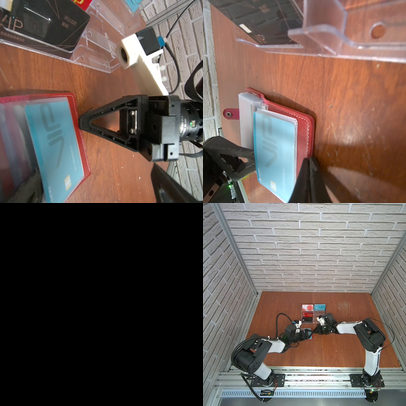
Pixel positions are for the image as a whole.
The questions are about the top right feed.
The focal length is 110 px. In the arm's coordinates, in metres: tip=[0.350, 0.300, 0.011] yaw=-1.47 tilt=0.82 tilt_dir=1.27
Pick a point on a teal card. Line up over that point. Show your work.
Teal card: at (275, 149)
Going straight down, the gripper lands at: (312, 160)
Gap right in the picture ~ -0.037 m
Gap up in the picture ~ 0.001 m
Picture right, in the arm's axes = (cos(yaw), sin(yaw)) = (cos(-1.47), sin(-1.47)) = (0.101, -0.995)
Picture up, in the arm's axes = (-sin(yaw), cos(yaw)) = (0.995, 0.101)
Move = gap right * picture right + gap up * picture up = -0.037 * (0.101, -0.995) + 0.001 * (0.995, 0.101) = (-0.003, 0.037) m
Goal = tip + move = (0.350, 0.300) + (-0.003, 0.037) = (0.347, 0.337) m
Distance to move = sqrt((-0.003)**2 + 0.037**2) = 0.037 m
Lined up to begin with (within 0.02 m)? 0.037 >= 0.02, so no
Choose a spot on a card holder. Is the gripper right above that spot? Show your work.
Card holder: at (305, 126)
Going straight down, the gripper lands at: (312, 160)
Gap right in the picture ~ -0.002 m
Gap up in the picture ~ 0.031 m
Picture right, in the arm's axes = (cos(yaw), sin(yaw)) = (cos(-1.47), sin(-1.47)) = (0.101, -0.995)
Picture up, in the arm's axes = (-sin(yaw), cos(yaw)) = (0.995, 0.101)
Move = gap right * picture right + gap up * picture up = -0.002 * (0.101, -0.995) + 0.031 * (0.995, 0.101) = (0.031, 0.005) m
Goal = tip + move = (0.350, 0.300) + (0.031, 0.005) = (0.381, 0.305) m
Distance to move = sqrt(0.031**2 + 0.005**2) = 0.031 m
Lined up (within 0.02 m)? 0.031 >= 0.02, so no
